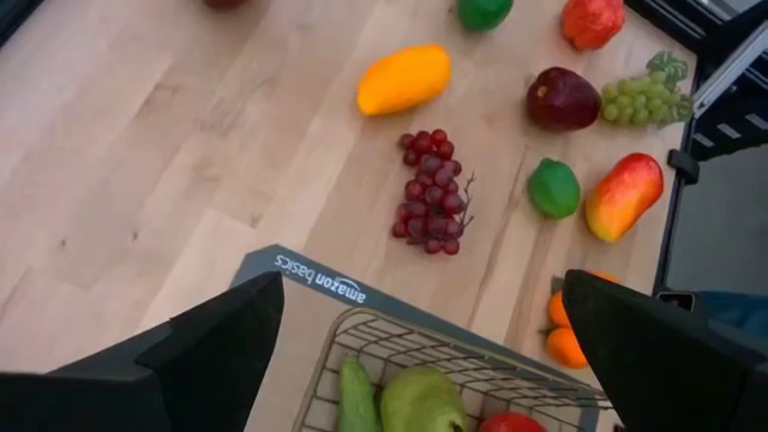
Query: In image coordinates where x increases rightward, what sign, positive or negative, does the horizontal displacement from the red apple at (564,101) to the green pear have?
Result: negative
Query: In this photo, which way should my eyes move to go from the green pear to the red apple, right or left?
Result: right
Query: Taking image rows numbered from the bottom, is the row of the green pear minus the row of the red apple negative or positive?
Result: negative
